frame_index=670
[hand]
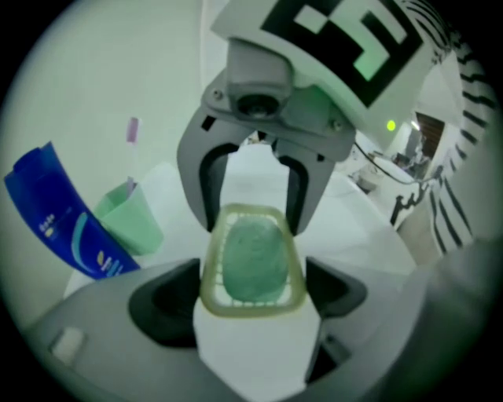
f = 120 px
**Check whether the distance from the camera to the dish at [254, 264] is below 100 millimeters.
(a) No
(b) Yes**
b

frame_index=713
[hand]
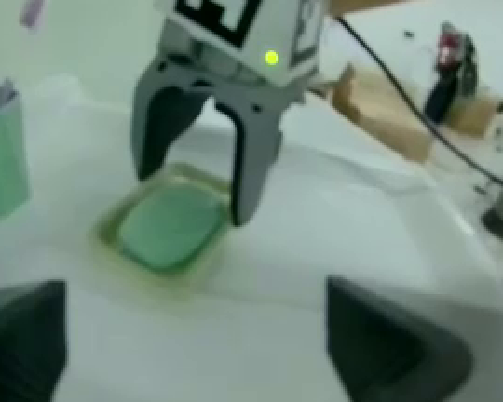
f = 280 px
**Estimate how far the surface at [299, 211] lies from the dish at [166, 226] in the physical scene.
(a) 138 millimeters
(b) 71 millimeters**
a

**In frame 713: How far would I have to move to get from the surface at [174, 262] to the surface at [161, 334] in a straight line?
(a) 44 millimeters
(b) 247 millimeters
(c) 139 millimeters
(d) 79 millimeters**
a

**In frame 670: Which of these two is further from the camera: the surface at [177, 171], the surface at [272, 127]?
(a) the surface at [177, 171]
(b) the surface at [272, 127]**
a

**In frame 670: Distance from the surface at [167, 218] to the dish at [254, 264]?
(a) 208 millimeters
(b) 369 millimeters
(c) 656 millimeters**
a

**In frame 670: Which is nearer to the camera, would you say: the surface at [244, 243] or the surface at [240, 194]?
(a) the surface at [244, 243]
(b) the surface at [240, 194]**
a

